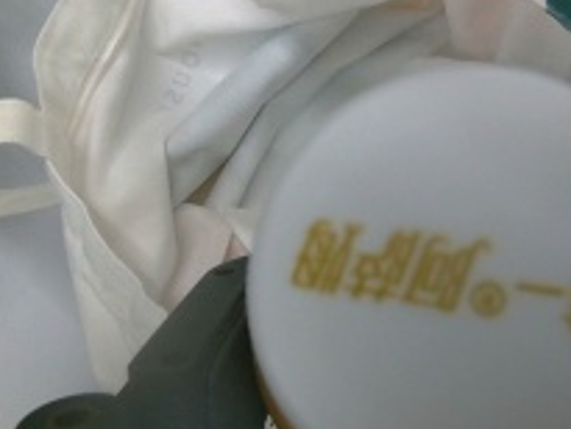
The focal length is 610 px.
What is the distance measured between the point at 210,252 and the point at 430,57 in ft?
0.52

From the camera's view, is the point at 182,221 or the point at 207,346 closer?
the point at 207,346

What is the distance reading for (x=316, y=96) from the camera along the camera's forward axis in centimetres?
35.0

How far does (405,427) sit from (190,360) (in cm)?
2.7

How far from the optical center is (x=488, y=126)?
0.243ft

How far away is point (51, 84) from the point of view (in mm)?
304

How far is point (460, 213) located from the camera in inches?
2.80

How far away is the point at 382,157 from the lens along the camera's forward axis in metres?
0.08

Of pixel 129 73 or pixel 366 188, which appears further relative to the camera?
pixel 129 73

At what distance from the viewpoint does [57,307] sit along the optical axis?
15.17 inches

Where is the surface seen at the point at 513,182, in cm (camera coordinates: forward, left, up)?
(7.1, -2.8, 0.4)

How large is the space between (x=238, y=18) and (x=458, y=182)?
0.26m

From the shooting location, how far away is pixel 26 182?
40.3 cm

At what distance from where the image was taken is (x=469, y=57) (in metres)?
0.25

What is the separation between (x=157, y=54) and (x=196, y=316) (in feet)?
0.94

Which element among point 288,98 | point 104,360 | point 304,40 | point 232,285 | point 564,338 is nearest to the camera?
point 564,338

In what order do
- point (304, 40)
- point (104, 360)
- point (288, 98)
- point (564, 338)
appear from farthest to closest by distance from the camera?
point (288, 98), point (304, 40), point (104, 360), point (564, 338)

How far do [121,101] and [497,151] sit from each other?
0.28 metres

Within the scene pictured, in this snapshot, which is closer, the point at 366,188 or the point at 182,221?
the point at 366,188

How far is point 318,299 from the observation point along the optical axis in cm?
7.3

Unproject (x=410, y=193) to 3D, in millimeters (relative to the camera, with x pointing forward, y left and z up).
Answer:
(74, -16, 3)

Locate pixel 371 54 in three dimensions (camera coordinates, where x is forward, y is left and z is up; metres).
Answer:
(0.344, -0.050, 0.090)
